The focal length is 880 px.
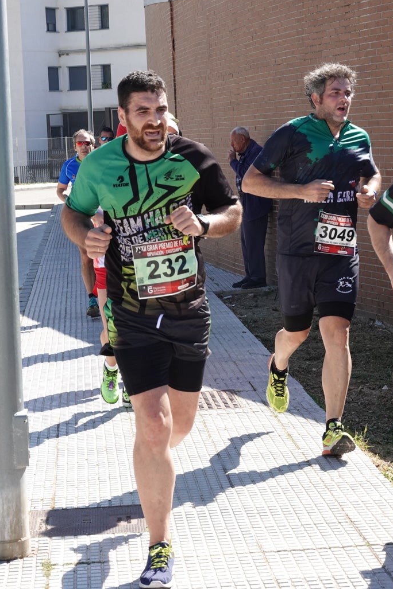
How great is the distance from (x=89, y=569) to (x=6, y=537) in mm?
412

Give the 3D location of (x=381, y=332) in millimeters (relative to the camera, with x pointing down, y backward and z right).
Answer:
(381, -8698, 1832)

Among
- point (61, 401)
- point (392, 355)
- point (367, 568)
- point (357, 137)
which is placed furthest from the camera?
point (392, 355)

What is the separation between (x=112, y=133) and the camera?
14265mm

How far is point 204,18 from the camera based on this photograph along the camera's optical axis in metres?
12.8

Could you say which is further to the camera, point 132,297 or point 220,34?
point 220,34

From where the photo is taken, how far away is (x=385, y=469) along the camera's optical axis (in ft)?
17.2

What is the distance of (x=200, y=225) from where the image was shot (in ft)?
12.6

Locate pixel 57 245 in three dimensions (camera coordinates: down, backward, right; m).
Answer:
(-0.98, -17.52, -2.77)

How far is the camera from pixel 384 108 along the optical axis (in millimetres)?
8802

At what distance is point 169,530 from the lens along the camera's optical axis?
3.95 meters

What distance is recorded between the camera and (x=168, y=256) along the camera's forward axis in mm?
3929

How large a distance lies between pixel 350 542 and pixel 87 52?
1285 inches

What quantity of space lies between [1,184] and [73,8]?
5274 cm

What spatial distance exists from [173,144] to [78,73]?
52.1 metres

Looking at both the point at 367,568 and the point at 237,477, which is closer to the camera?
the point at 367,568

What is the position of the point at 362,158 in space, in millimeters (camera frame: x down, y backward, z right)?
(-834, -5382, 1019)

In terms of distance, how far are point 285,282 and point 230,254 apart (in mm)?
7527

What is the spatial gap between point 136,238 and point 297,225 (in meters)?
1.74

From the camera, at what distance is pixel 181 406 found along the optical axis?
412cm

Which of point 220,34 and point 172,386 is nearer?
point 172,386

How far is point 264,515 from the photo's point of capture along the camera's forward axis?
448 centimetres

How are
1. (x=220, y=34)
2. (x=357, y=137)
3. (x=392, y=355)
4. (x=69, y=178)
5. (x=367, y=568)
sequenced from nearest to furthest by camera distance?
(x=367, y=568), (x=357, y=137), (x=392, y=355), (x=69, y=178), (x=220, y=34)
